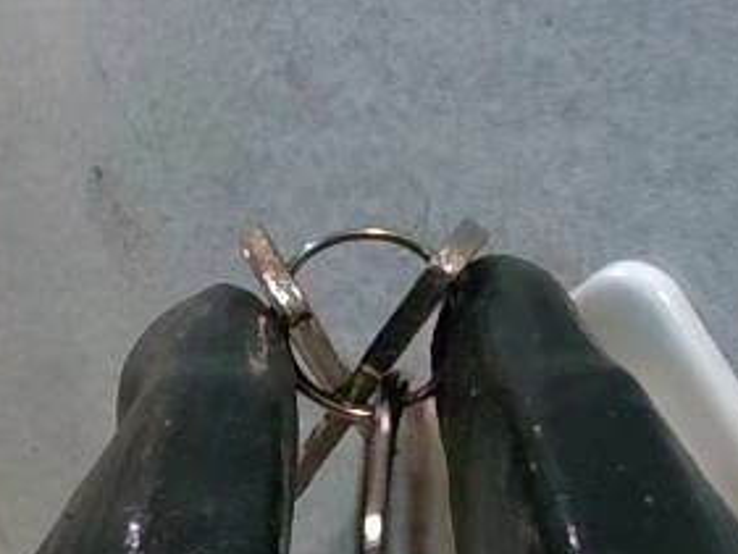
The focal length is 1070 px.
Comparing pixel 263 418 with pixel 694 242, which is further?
pixel 694 242

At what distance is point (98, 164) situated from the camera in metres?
0.19

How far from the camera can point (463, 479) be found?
0.10 metres

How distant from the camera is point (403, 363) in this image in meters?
0.12

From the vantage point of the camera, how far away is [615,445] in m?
0.08

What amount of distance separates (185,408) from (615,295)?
0.150 ft

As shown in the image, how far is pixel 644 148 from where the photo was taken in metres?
0.10

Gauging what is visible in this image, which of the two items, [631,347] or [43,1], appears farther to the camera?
[43,1]

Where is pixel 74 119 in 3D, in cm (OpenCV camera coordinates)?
(-5.5, -3.0, 19.5)

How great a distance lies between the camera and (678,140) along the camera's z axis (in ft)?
0.32

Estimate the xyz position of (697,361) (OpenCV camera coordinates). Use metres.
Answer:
(0.029, 0.007, 0.097)

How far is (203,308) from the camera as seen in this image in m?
0.10

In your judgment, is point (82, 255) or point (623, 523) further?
point (82, 255)

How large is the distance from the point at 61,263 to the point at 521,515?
0.507 ft

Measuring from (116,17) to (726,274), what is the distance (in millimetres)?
118

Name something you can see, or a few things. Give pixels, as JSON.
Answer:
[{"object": "key ring", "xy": [374, 518]}]

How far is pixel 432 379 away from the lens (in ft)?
0.38
